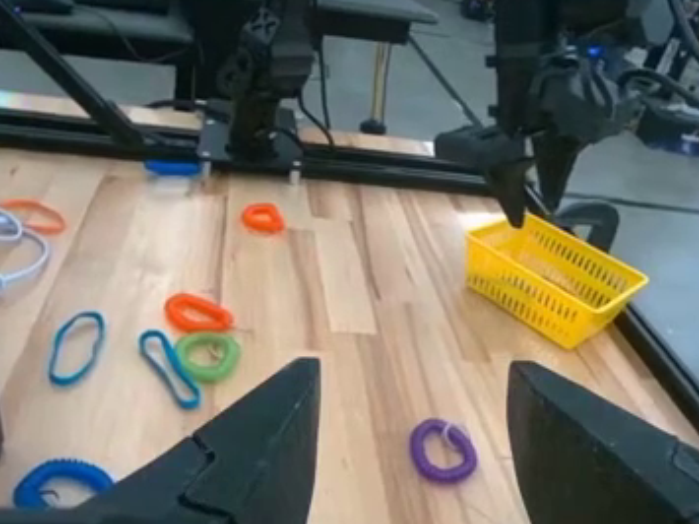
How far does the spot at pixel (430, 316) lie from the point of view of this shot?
58.9 cm
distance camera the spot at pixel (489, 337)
57.4 cm
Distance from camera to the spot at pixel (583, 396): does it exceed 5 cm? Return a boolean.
true
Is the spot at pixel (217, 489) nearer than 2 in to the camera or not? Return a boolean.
false
